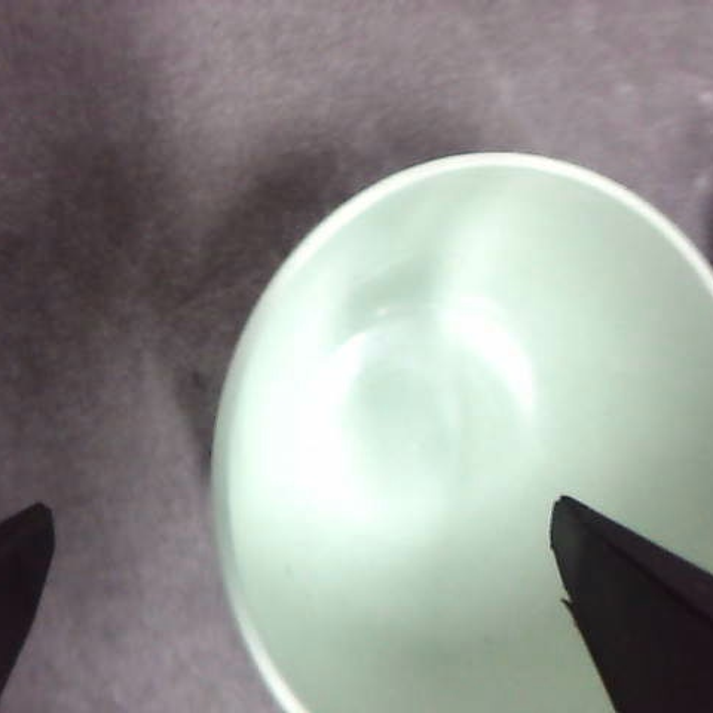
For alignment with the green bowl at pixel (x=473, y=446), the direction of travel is right.
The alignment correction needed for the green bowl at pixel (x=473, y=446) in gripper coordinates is 48 mm right and 23 mm down.
